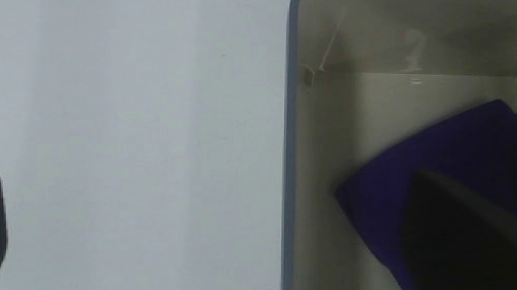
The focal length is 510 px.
To line up with the folded towel @ <447, 162>, the gripper must shift right.
In the pointing direction, the distance still to close between the jaws and the folded towel @ <447, 162> is 274 millimetres.
